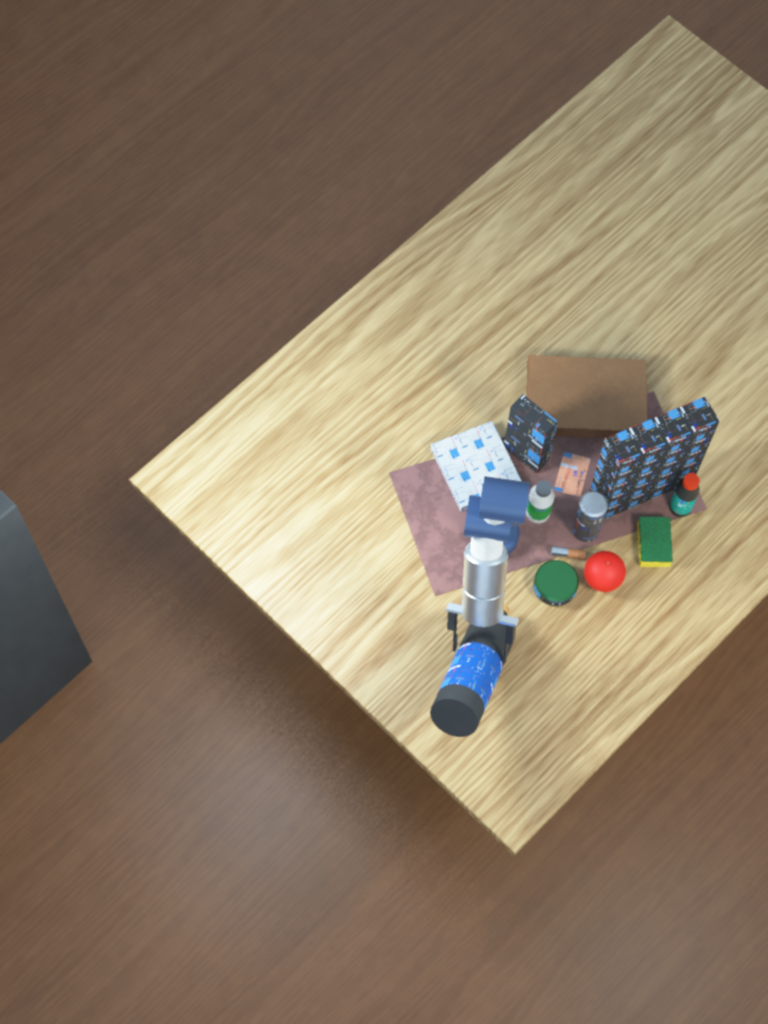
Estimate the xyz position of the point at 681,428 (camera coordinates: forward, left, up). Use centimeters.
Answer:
(308.2, -54.1, 15.2)

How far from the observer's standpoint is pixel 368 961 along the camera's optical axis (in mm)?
3638

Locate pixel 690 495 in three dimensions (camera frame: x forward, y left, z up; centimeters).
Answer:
(321.7, -58.2, 3.1)

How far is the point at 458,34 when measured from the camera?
181.08 inches

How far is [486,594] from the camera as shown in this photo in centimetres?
292.8

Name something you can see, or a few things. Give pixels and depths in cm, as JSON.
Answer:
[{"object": "can", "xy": [556, 583], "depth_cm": 321.7}, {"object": "sponge", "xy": [654, 541], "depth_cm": 325.3}]

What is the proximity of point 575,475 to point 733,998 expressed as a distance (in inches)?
47.28

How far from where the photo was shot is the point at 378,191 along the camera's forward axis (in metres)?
4.401

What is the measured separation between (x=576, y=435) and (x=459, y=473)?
253 millimetres

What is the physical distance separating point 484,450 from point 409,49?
1685 millimetres

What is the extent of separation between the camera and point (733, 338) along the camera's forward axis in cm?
346.7

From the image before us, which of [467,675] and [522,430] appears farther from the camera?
[522,430]

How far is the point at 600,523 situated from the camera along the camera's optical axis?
3.212m

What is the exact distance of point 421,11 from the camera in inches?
182.24

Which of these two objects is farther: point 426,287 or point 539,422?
point 426,287

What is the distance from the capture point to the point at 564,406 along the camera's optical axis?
11.017ft

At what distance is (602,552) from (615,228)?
2.509ft

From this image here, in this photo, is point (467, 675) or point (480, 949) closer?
point (467, 675)
